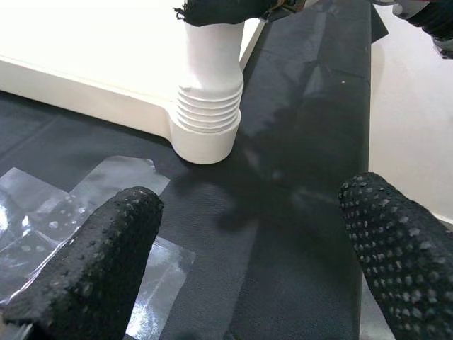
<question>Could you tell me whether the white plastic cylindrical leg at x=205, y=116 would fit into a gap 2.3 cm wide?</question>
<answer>No</answer>
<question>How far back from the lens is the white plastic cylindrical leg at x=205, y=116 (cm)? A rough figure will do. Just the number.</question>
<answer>20</answer>
